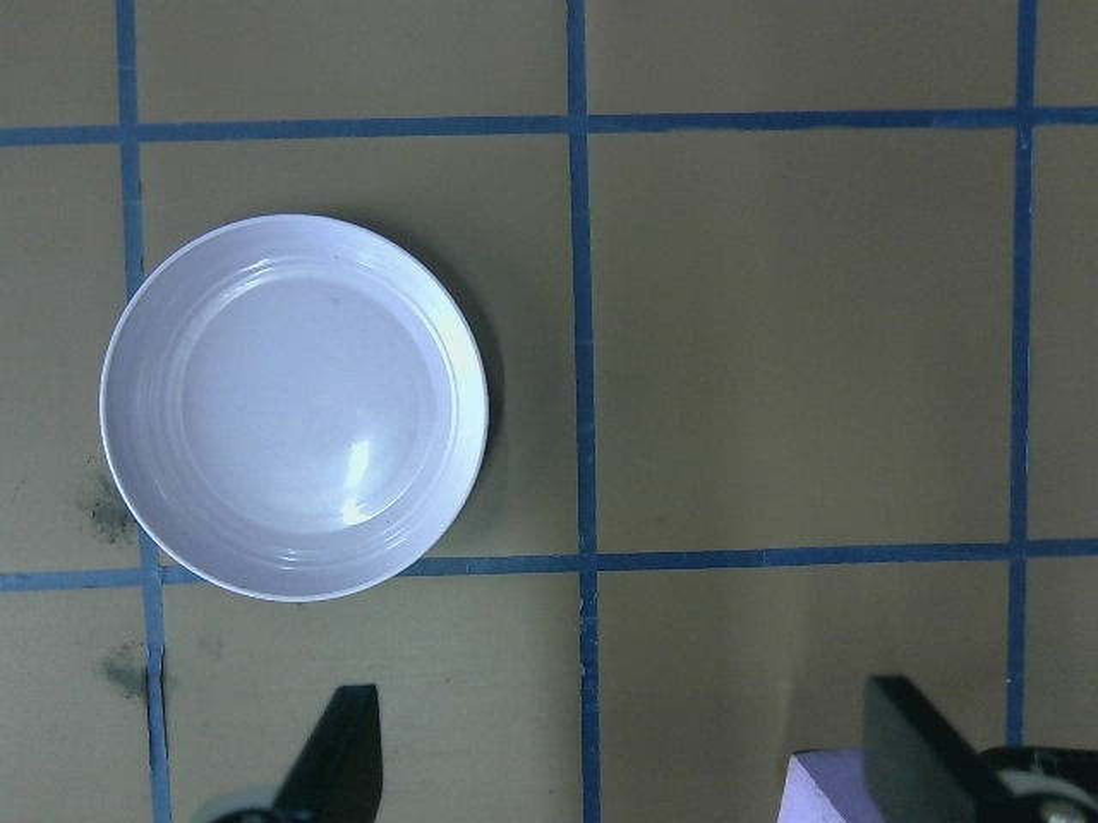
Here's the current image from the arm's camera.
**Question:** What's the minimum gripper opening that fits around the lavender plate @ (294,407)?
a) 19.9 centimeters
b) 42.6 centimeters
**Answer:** a

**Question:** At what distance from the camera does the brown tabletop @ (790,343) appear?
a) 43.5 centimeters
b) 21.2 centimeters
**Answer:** a

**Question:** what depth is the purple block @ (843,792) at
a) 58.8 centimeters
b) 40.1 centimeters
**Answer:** b

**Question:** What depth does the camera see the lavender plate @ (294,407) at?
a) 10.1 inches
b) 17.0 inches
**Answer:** b

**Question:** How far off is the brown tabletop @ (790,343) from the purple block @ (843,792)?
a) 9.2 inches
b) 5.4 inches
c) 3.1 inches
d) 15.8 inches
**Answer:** a

